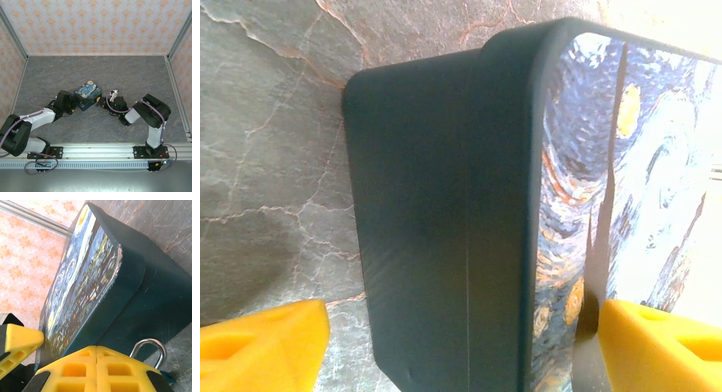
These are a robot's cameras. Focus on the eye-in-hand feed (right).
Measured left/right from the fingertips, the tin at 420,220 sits 0.4 inches to the left.
